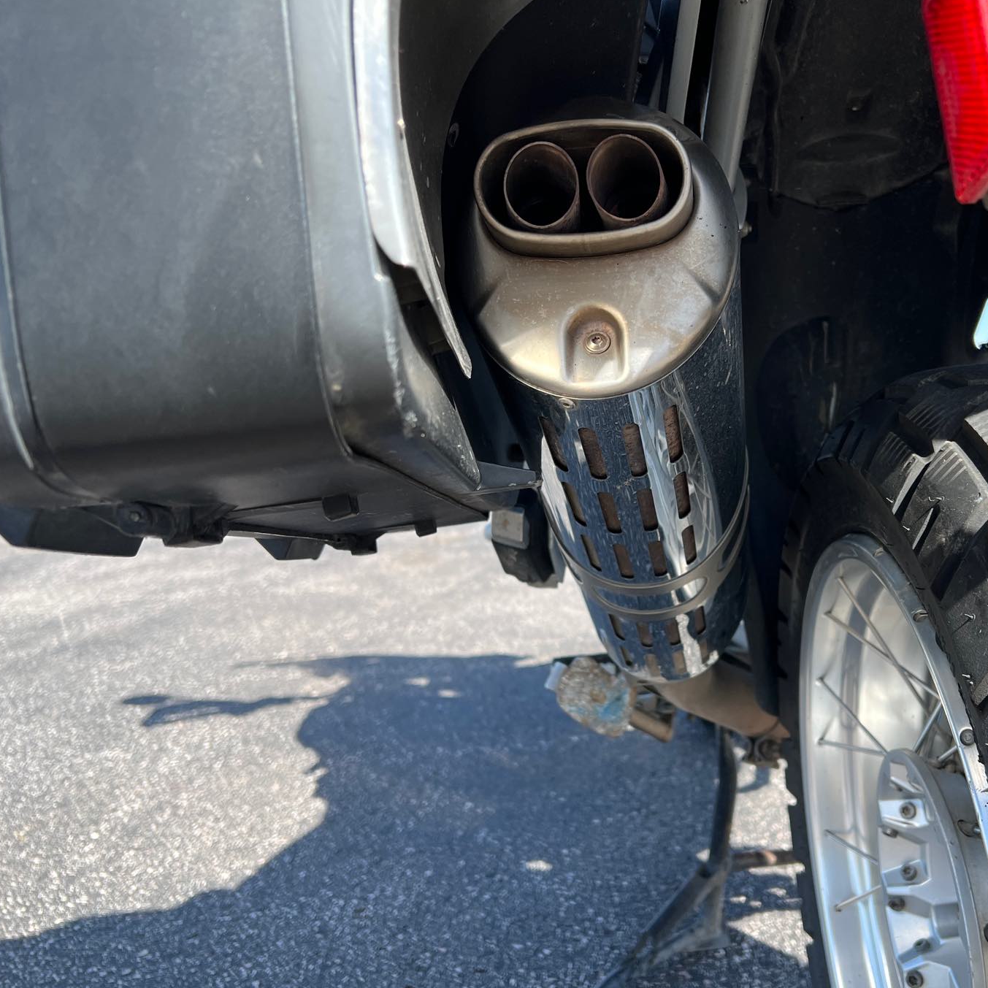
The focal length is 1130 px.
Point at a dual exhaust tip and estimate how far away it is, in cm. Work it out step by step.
Pixel: (586, 185)
Edges: (477, 198), (690, 173)
Size in the image = sqrt((690 - 477)**2 + (198 - 173)**2) = 214 px
True size ~ 10.5 cm
Distance = focal length * true size / size in the image = 1130 * 10.5 / 214 = 55.4 cm
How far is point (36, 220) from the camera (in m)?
0.451
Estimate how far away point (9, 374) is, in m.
0.450
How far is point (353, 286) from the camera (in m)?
0.449
